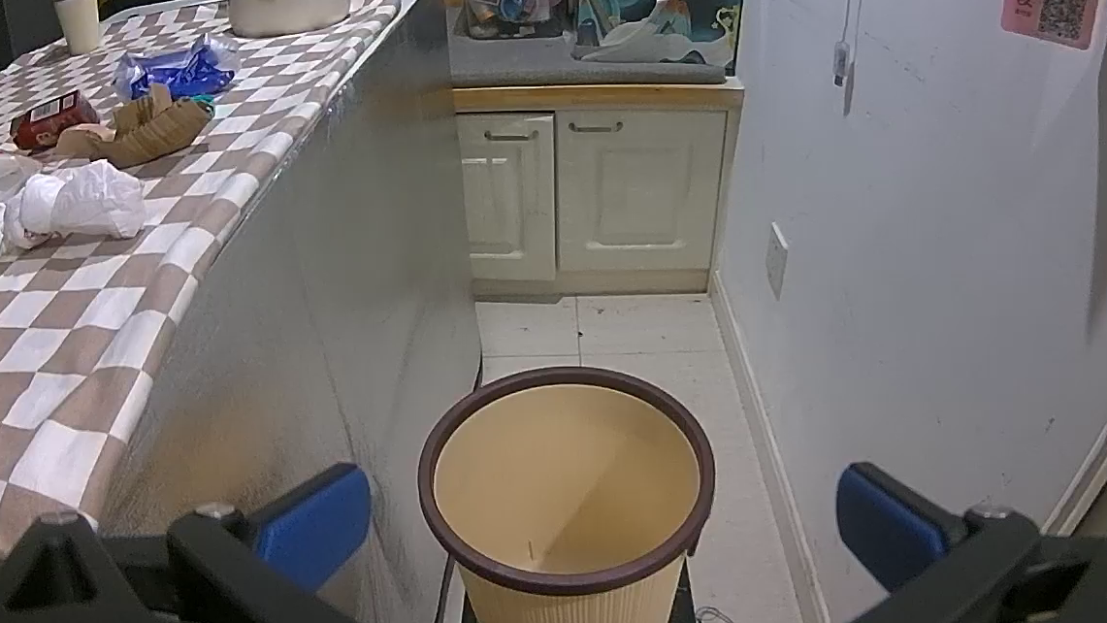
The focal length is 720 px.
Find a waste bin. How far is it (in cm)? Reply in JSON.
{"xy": [564, 482], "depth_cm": 75.2}
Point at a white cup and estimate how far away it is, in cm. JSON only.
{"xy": [73, 5], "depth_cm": 81.7}
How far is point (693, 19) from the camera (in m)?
1.340
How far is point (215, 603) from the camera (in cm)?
6.6
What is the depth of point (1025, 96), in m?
0.495
